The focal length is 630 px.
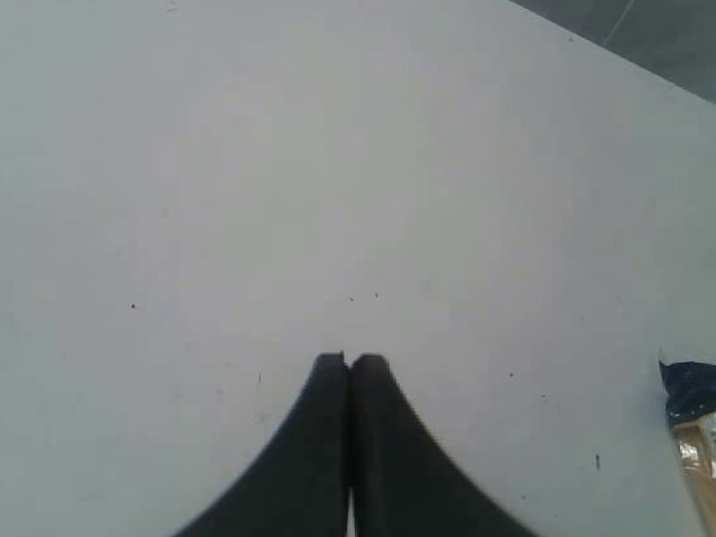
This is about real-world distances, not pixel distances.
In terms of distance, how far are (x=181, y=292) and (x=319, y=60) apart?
0.23 metres

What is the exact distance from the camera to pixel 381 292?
13.03 inches

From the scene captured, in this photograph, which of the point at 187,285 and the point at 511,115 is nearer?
the point at 187,285

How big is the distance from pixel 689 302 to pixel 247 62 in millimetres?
326

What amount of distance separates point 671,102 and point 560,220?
0.27 m

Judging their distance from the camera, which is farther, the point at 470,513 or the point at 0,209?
the point at 0,209

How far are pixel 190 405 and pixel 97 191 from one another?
12.0 cm

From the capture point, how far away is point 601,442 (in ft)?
1.05

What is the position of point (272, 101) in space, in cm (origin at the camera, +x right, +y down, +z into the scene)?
(-5.4, -10.7, 39.9)

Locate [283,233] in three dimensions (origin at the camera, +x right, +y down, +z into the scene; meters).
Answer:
(-0.039, -0.019, 0.332)

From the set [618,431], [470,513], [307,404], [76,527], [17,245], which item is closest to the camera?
[470,513]

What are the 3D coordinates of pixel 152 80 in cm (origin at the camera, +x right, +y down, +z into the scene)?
(-12.3, -11.2, 37.3)

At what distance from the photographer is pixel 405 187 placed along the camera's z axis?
0.39 m

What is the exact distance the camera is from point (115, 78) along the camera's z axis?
36.2 cm

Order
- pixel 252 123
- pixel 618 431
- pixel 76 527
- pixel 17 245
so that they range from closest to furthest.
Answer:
1. pixel 76 527
2. pixel 17 245
3. pixel 618 431
4. pixel 252 123

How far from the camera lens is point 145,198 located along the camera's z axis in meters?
0.32

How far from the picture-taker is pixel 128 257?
0.29m

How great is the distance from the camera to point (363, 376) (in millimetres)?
106

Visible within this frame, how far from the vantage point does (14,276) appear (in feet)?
0.88

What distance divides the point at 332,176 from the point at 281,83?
8.7cm

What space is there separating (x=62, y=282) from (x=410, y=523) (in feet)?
0.80

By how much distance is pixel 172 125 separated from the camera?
354mm
